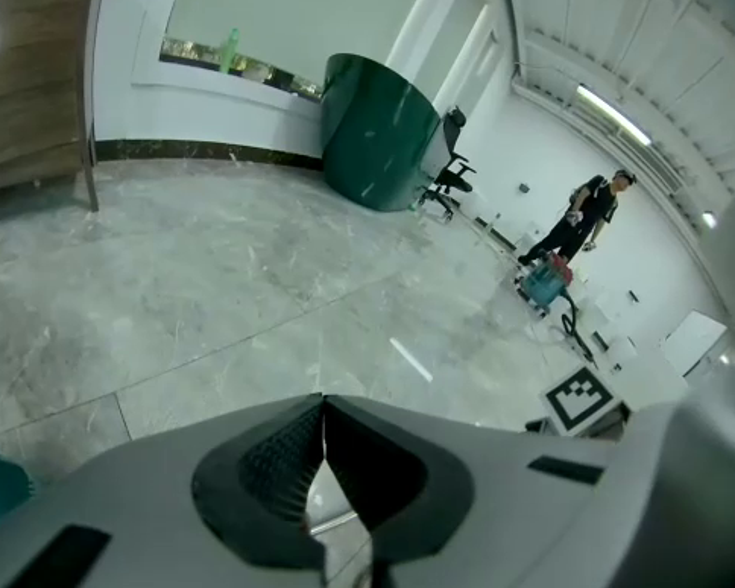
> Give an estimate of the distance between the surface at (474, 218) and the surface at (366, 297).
It comes to 4.09m.
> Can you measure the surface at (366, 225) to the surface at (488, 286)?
Looks like 0.94m.
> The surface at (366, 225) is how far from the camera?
About 1.16m.
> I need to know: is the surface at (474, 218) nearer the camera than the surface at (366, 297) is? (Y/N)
N
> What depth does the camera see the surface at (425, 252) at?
Roughly 1.30m.
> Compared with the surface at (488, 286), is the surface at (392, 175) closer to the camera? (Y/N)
Y
